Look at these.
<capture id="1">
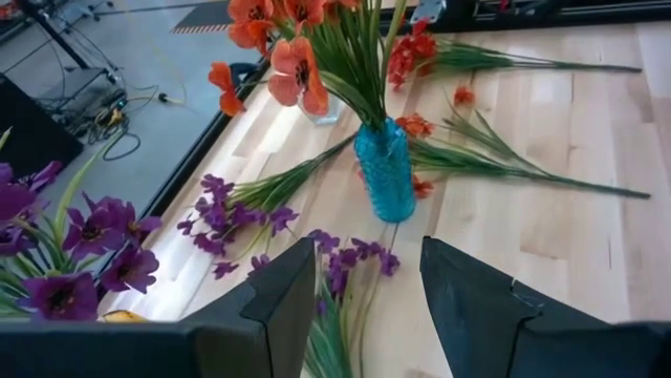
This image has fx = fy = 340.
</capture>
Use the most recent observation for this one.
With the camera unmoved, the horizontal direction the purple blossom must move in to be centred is right.
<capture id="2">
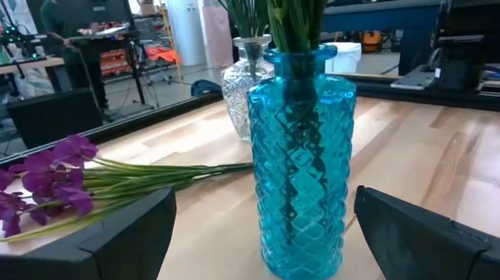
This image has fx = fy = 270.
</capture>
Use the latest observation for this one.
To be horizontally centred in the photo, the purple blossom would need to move right.
